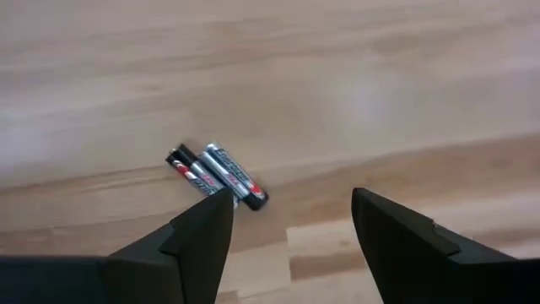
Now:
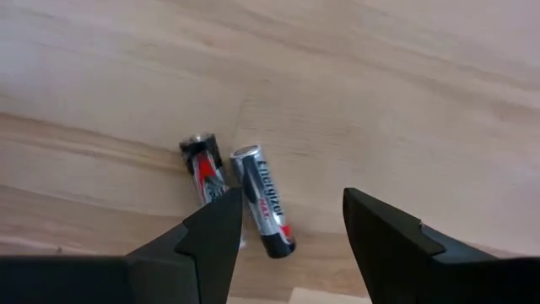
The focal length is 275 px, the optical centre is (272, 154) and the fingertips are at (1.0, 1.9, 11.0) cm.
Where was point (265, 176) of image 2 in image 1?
[224, 157]
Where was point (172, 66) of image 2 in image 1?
[139, 112]
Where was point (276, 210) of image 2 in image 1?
[242, 178]
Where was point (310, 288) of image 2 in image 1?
[297, 225]
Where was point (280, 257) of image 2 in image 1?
[259, 208]
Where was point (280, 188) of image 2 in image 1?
[243, 162]
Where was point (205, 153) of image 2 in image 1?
[181, 157]
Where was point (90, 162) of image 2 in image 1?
[116, 191]
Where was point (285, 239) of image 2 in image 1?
[258, 195]
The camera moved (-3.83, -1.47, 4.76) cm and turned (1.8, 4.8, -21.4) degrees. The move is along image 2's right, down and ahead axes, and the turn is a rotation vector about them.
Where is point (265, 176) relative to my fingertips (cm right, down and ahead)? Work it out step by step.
In image 1: (224, 157)
Lens distortion: small
Corrected for the turn = (224, 157) rotated by (-1.8, -4.8, 21.4) degrees = (201, 143)
Parallax in x = 201 − 265 = -64 px
Pixels from centre = 201 − 272 = -71 px
Depth = (focal length × move right − pixels from centre × move ahead) / parallax = (275 × (-3.83) − (-71) × 4.76) / (-64) = (-1053.25 − (-337.96)) / (-64) = -715.29 / (-64) = 11.2 cm
Right of the camera = (x − centre x) × depth / focal length = (265 − 272) × 11.2 / 275 = -0.3 cm
Down from the camera = (y − centre y) × depth / focal length = (176 − 154) × 11.2 / 275 = 0.9 cm
From the fingertips = (right, down, depth) − fingertips = (-0.3, 0.9, 11.2) − (1.0, 1.9, 11.0) = (-1.3, -1.0, 0.2) cm
Between the fingers? yes
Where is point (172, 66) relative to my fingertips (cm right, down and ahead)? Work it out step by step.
In image 1: (139, 112)
Lens distortion: small
Corrected for the turn = (139, 112) rotated by (-1.8, -4.8, 21.4) degrees = (135, 68)
Parallax in x = 135 − 172 = -37 px
Pixels from centre = 135 − 272 = -137 px
Depth = (focal length × move right − pixels from centre × move ahead) / parallax = (275 × (-3.83) − (-137) × 4.76) / (-37) = (-1053.25 − (-652.12)) / (-37) = -401.13 / (-37) = 10.8 cm
Right of the camera = (x − centre x) × depth / focal length = (172 − 272) × 10.8 / 275 = -3.9 cm
Down from the camera = (y − centre y) × depth / focal length = (66 − 154) × 10.8 / 275 = -3.5 cm
From the fingertips = (right, down, depth) − fingertips = (-3.9, -3.5, 10.8) − (1.0, 1.9, 11.0) = (-4.9, -5.4, -0.2) cm
Between the fingers? no
